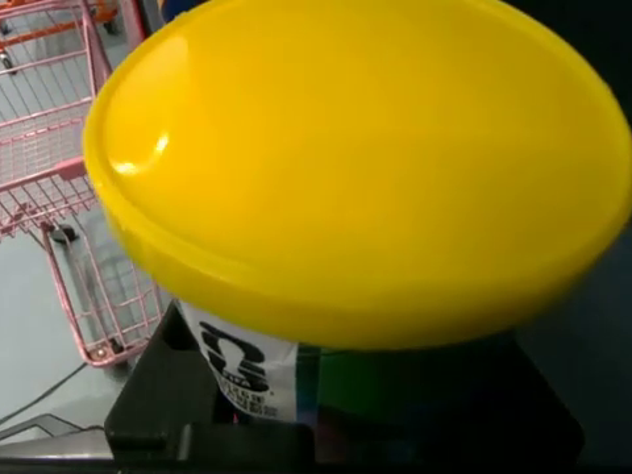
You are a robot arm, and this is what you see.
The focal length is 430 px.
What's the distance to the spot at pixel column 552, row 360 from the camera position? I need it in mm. 254 mm
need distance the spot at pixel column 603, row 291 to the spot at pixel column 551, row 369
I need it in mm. 70 mm
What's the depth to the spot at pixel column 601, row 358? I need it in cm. 25.7 cm
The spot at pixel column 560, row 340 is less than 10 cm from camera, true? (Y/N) N
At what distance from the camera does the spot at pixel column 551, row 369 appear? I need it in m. 0.251 m
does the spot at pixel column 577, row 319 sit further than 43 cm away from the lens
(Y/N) N
